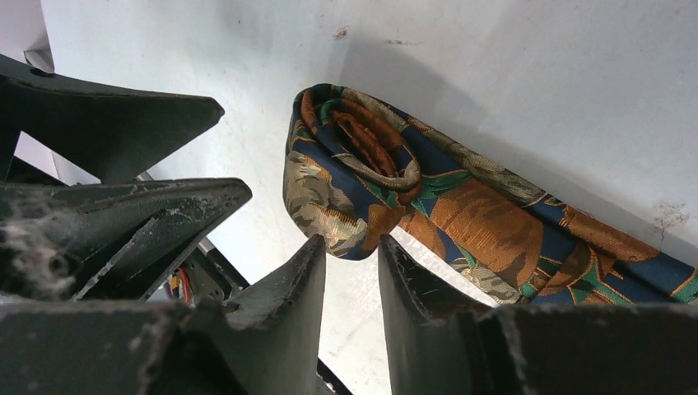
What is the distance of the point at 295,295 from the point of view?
83mm

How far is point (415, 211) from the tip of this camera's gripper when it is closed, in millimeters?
45

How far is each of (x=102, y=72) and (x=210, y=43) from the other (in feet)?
0.615

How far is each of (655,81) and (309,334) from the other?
13.1cm

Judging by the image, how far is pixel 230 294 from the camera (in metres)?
0.361

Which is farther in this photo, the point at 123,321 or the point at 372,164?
the point at 372,164

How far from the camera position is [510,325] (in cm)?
3.2

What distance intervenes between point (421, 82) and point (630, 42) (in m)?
0.074

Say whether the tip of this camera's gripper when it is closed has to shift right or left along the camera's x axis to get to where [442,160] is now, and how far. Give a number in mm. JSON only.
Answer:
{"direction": "right", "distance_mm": 40}

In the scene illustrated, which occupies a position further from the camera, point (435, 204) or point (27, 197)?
point (435, 204)

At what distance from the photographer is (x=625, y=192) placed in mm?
127

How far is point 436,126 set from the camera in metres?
0.160

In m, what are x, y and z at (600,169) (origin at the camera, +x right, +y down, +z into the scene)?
(0.091, -0.010, 0.129)

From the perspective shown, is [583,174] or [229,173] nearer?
[583,174]

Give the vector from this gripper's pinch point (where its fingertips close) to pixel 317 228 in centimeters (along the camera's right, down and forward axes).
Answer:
(-1.5, -0.4, 1.3)

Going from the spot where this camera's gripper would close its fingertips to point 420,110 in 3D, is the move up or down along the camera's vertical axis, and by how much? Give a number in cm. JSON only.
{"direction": "up", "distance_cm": 5.8}

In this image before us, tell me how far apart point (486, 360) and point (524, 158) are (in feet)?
0.413

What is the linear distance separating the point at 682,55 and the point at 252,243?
0.920 ft

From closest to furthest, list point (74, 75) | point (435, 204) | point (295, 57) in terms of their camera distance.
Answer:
point (435, 204) → point (295, 57) → point (74, 75)

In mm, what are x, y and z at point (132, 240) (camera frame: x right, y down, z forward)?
(-87, 17, 140)

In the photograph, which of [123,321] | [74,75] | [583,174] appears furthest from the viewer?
[74,75]

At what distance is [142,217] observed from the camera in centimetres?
13.8

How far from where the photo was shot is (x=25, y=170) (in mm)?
170

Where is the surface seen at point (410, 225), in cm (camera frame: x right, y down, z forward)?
(3.0, 1.5, 18.5)

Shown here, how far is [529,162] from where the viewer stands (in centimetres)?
14.3

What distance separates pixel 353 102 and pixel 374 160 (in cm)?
3.4

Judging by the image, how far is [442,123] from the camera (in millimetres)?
158
